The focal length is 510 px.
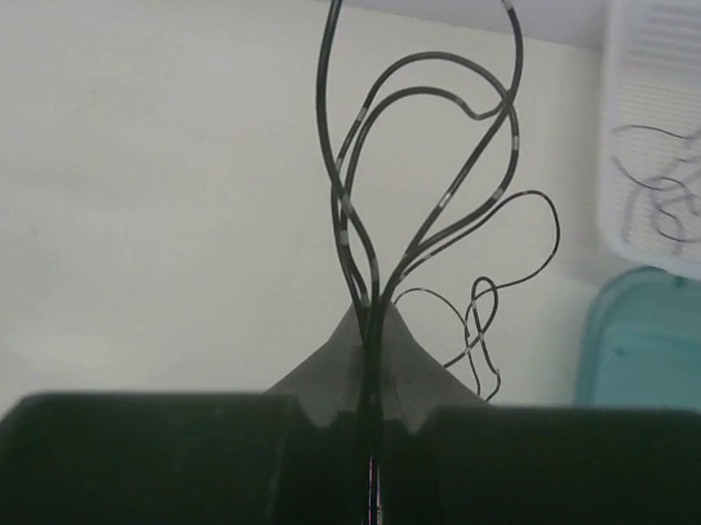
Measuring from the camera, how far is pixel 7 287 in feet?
1.866

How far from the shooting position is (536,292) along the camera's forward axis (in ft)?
1.825

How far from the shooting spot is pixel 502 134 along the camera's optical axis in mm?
643

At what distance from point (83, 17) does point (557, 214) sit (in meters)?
0.736

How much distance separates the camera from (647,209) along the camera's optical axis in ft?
1.790

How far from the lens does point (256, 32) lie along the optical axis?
72.9cm

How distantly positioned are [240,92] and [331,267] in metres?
0.291

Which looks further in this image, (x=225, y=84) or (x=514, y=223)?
(x=225, y=84)

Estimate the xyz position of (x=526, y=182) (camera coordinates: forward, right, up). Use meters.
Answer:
(0.612, 0.219, 0.101)

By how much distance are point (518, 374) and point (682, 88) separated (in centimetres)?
43.2

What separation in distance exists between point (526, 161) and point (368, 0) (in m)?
0.338

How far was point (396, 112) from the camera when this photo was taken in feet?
2.167

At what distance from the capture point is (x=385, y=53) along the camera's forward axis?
0.703 m

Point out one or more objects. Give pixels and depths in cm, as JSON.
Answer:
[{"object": "teal tray", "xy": [662, 366], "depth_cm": 50.9}]

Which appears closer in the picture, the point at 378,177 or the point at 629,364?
the point at 629,364

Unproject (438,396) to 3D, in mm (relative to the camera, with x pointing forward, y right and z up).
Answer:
(78, 14, -21)

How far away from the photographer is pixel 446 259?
57.4 centimetres

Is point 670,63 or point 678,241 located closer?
point 678,241
